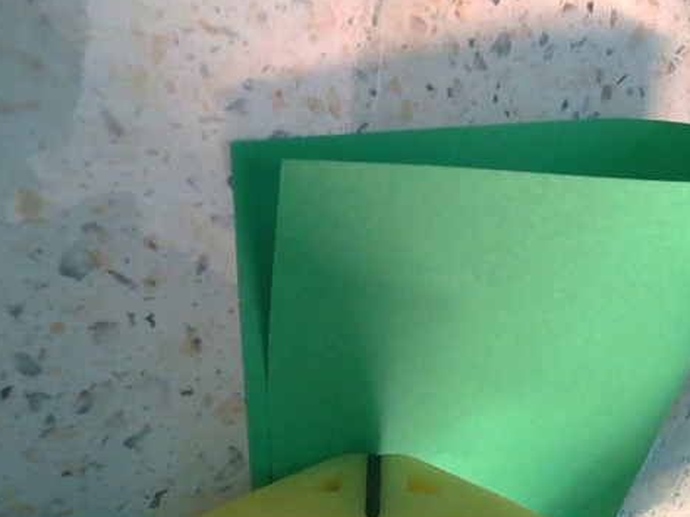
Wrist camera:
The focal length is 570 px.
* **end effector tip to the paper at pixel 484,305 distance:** 35 mm.
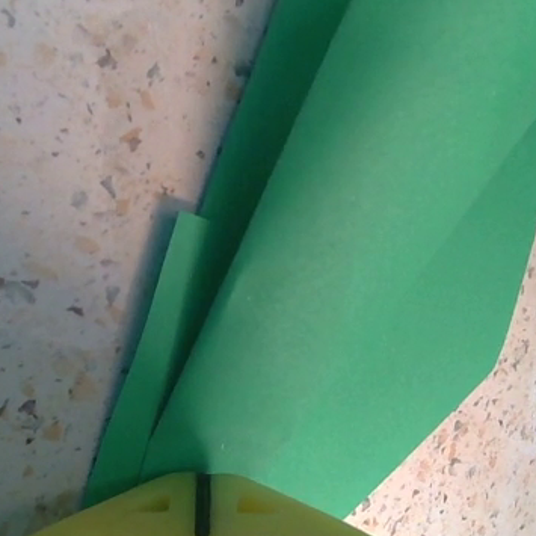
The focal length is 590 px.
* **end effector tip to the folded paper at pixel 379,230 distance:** 52 mm.
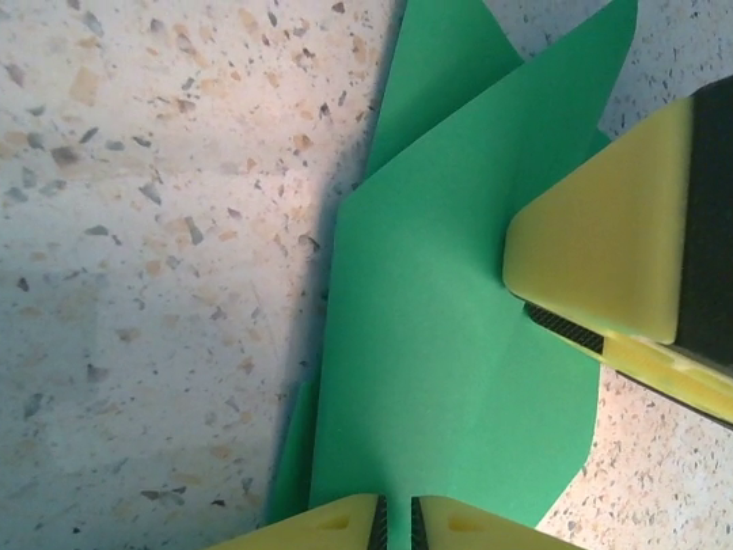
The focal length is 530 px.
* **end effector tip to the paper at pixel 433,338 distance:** 37 mm.
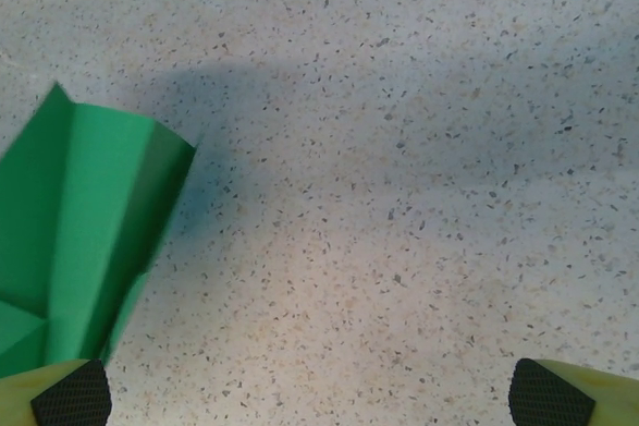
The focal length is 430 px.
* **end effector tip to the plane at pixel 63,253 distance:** 145 mm.
